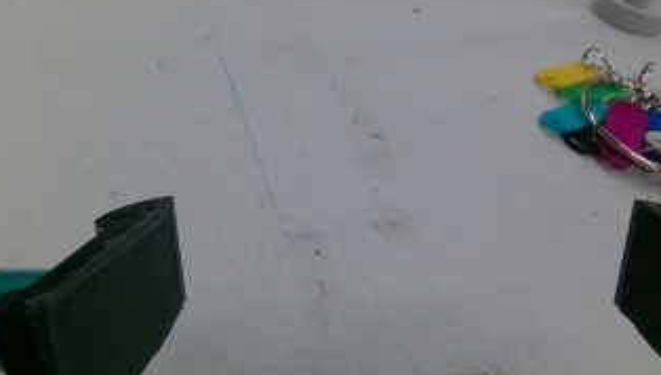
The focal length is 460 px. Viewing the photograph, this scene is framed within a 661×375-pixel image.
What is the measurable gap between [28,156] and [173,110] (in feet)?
0.208

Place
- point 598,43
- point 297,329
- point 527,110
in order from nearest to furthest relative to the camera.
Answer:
point 297,329 → point 527,110 → point 598,43

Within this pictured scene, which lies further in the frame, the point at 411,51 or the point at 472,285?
the point at 411,51

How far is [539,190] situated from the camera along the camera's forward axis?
22.1 centimetres

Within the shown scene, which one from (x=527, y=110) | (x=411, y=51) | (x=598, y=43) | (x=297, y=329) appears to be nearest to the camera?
(x=297, y=329)

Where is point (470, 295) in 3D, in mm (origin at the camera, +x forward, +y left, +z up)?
(178, -56, -43)

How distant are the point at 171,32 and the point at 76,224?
13.8cm

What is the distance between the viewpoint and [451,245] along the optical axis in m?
0.193

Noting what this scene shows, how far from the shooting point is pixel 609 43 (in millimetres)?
337

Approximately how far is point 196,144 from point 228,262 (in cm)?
6.6

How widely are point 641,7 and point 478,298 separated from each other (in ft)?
1.057

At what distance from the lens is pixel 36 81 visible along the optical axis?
0.229 metres

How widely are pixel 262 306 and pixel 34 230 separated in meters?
0.090

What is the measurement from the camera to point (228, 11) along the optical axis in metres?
0.292

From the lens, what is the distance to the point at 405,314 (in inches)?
6.69

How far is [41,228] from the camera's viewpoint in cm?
17.6

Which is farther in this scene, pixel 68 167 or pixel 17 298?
pixel 68 167

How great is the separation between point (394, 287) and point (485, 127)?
11.9 centimetres

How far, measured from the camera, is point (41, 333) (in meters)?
0.055

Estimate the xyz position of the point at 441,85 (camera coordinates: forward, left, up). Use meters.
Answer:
(0.270, -0.066, 0.061)

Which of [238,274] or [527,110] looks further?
[527,110]

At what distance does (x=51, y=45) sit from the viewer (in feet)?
0.815

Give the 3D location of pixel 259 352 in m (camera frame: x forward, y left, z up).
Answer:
(0.155, 0.024, -0.056)
